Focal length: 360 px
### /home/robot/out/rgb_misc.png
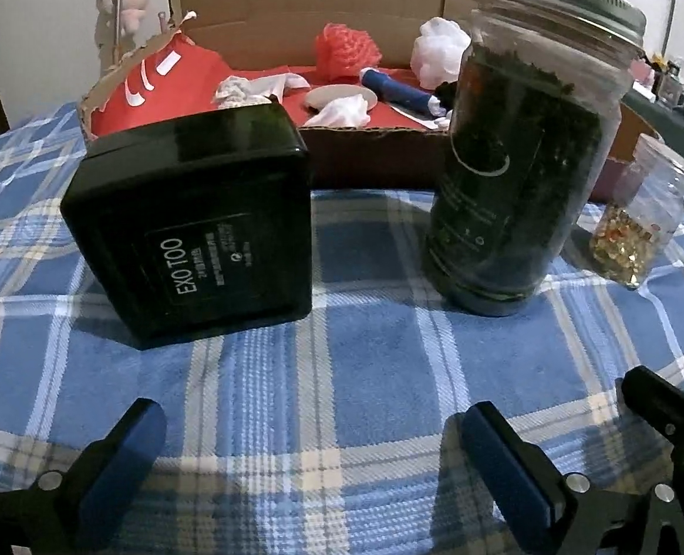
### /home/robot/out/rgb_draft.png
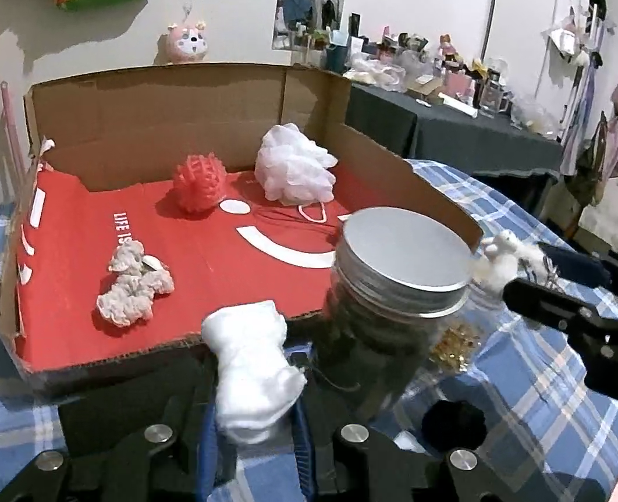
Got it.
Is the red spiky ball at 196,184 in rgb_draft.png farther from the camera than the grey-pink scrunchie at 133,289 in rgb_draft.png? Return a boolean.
true
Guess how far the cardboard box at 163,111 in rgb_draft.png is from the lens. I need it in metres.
~0.344 metres
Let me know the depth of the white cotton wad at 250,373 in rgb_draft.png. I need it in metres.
~0.096 metres
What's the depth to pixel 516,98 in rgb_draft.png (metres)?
~1.378 metres
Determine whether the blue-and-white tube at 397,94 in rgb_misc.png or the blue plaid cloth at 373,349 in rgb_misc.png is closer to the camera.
the blue plaid cloth
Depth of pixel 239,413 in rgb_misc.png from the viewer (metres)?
~0.112 metres
